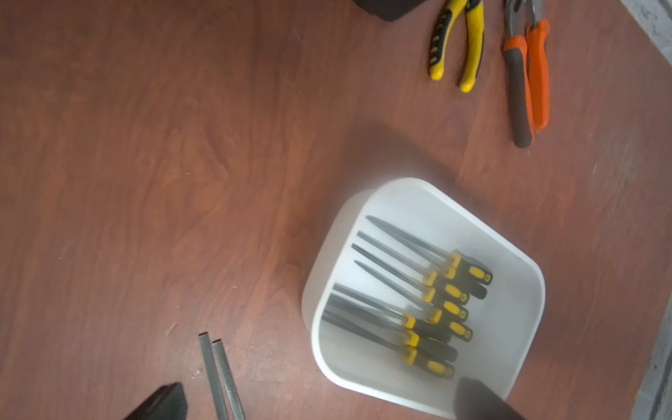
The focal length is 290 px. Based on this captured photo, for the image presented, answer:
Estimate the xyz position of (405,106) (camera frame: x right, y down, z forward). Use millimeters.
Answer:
(69, -95, 303)

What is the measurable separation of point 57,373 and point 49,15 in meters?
0.231

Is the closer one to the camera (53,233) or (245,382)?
(53,233)

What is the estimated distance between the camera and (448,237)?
1.068ft

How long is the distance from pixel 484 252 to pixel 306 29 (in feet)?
0.880

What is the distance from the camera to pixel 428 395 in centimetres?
28.4

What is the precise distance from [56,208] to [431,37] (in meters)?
0.349

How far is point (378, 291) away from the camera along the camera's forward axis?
305 millimetres

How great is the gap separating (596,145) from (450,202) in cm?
34.5

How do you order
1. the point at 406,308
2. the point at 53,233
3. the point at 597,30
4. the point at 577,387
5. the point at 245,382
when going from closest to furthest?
the point at 53,233 < the point at 245,382 < the point at 406,308 < the point at 597,30 < the point at 577,387

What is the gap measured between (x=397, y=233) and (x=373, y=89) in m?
0.134

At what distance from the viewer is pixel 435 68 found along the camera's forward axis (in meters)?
0.300

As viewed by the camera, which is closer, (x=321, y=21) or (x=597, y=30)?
(x=321, y=21)

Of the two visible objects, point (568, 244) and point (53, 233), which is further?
point (568, 244)

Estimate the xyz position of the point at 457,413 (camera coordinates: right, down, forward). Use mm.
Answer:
(39, 62, 94)

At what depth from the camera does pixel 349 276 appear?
0.289 m

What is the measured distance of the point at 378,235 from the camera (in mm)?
299

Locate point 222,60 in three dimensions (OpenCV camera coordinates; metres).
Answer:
(-0.089, -0.109, 0.231)

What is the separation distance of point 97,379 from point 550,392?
0.585 metres

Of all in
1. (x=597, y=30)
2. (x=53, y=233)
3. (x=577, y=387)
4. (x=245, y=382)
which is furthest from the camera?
(x=577, y=387)

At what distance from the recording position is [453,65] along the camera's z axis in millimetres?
323

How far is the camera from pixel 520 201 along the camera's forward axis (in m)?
0.385

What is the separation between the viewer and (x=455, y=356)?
0.337 m
